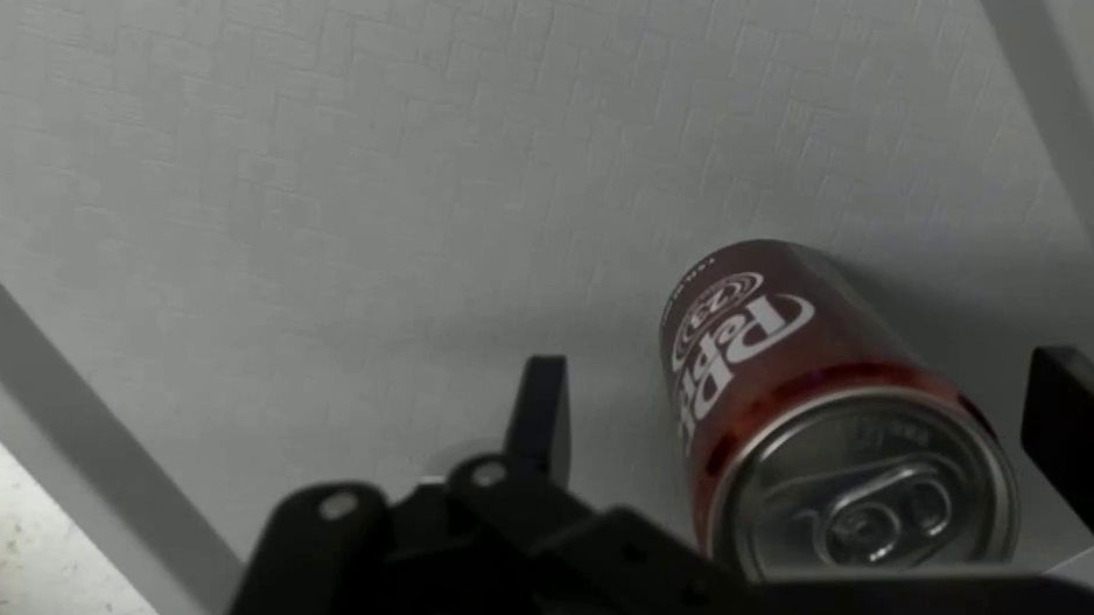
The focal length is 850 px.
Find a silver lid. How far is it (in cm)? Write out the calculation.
Location: (870, 487)
Edge pixels: (715, 494), (1006, 468)
Span in pixels = √((1006 - 715)² + (494 - 468)²) = 292 px
Actual span ≈ 5.0 cm
Depth = focal length · actual span / span in pixels = 850 · 5.0 / 292 = 14.6 cm
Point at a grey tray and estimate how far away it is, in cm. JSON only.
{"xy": [336, 142], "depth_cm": 22.7}
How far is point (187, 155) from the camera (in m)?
0.227
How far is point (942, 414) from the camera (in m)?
0.141
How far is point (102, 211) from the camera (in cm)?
23.0
